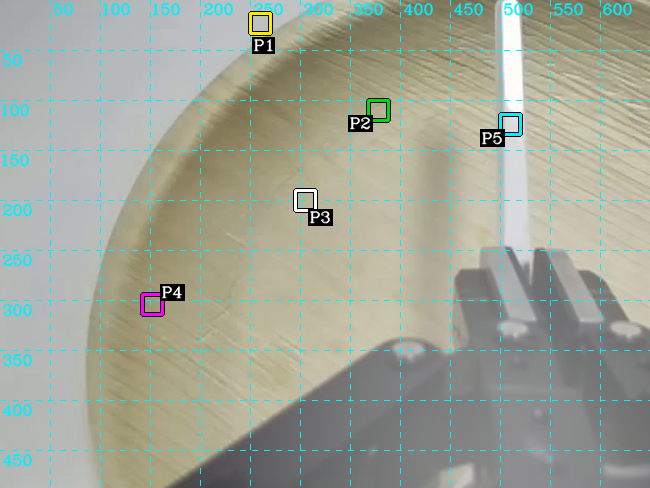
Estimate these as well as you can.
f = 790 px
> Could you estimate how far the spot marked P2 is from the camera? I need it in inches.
9.3 inches.
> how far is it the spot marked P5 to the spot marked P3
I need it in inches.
3.1 inches.
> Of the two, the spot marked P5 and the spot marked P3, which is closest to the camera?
The spot marked P5.
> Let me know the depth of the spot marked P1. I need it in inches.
10.1 inches.
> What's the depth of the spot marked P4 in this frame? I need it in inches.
9.4 inches.
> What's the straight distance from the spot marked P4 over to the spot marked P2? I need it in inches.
3.5 inches.
